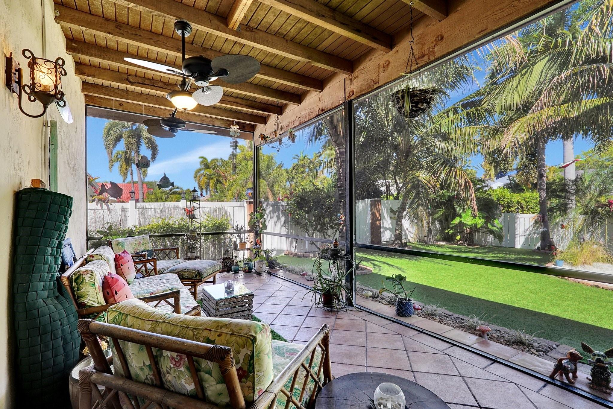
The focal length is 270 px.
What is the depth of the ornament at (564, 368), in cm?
203.9
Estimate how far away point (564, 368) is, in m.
1.98
